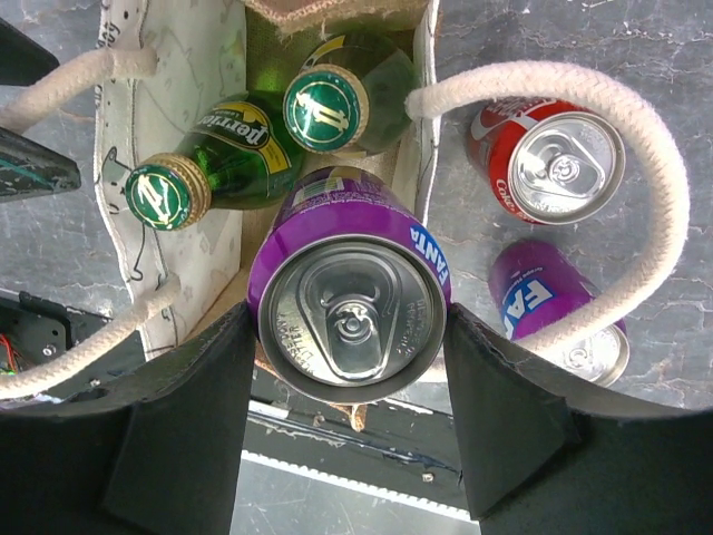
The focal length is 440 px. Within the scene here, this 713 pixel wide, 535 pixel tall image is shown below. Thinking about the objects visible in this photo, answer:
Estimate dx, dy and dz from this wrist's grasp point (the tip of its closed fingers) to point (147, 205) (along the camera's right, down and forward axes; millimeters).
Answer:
(-74, -40, 8)

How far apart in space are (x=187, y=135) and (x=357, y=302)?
5.05 inches

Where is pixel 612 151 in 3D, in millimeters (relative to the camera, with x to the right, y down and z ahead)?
(120, -55, 202)

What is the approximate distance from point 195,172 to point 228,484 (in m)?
0.108

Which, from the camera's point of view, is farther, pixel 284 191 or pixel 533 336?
pixel 284 191

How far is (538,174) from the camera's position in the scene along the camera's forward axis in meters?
0.210

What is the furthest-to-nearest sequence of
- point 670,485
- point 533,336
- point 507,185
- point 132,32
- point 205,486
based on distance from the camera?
point 507,185 > point 132,32 > point 533,336 > point 205,486 > point 670,485

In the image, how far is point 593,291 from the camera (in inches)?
10.08

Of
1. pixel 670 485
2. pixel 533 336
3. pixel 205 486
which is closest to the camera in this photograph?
pixel 670 485

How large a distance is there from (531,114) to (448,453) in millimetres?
338

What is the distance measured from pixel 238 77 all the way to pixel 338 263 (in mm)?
235

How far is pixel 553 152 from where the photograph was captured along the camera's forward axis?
205 millimetres

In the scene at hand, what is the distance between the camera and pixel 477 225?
33.9 centimetres

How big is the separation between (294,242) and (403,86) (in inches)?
4.49

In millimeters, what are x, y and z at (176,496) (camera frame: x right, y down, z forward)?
(-32, 41, 78)

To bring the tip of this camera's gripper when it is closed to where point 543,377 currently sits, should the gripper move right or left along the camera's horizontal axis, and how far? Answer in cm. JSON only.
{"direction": "right", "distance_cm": 3.9}

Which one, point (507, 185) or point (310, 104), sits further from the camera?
point (507, 185)

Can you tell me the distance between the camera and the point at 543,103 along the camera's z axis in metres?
0.209

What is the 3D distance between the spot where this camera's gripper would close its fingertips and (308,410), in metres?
0.309

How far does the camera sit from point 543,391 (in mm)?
77

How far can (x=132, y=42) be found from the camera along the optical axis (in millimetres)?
178

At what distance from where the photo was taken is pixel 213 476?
9.8 centimetres

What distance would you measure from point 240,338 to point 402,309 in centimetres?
4.7

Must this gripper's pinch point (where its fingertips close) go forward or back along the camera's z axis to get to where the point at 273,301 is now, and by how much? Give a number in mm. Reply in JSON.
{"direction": "back", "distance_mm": 27}

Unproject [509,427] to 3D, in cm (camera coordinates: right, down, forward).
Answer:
(3.0, 3.1, 8.5)

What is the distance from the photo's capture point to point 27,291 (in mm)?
409

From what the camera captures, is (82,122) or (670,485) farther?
(82,122)
